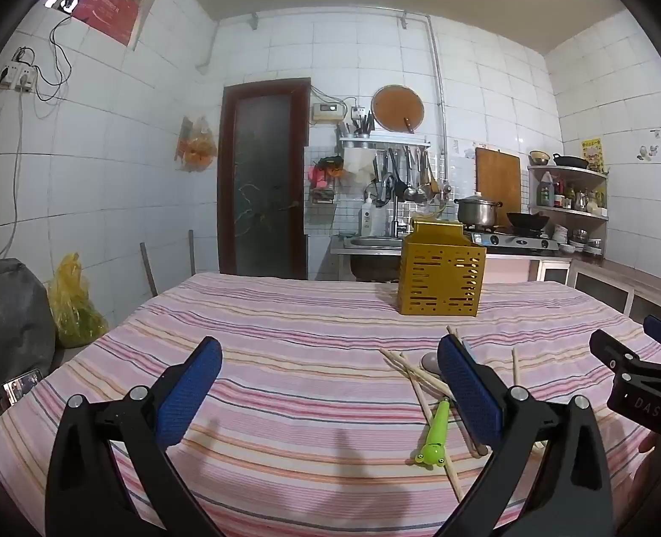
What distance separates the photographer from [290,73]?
149.2 cm

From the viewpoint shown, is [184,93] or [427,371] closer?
[427,371]

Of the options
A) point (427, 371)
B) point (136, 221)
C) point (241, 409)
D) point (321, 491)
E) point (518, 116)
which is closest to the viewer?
point (321, 491)

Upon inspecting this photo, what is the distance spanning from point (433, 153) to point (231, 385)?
181.5 centimetres

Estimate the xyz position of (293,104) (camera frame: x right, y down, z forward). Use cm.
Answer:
(-25.3, -113.2, 155.1)

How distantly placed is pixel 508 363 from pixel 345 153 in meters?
1.452

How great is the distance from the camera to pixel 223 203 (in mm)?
1732

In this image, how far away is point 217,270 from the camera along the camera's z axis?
1839mm

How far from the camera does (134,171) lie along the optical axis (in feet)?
3.525

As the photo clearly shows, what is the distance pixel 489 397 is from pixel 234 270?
193.9cm

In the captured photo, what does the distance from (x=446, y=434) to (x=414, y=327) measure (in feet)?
0.759

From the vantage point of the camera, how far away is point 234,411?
0.208 metres

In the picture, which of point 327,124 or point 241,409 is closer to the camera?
point 241,409

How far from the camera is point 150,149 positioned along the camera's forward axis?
1.164 meters

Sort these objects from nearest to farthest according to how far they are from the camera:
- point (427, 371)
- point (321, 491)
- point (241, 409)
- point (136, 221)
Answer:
point (321, 491)
point (241, 409)
point (427, 371)
point (136, 221)

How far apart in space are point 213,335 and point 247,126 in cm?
173.3

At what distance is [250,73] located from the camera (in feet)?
4.885

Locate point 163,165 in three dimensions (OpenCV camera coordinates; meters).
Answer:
(-1.066, -0.657, 1.337)

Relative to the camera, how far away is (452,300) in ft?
1.445

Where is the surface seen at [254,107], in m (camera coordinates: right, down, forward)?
(-0.545, -1.156, 1.576)

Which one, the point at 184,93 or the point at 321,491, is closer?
the point at 321,491

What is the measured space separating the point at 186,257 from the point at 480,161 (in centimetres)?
226.2

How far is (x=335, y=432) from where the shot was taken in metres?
0.195
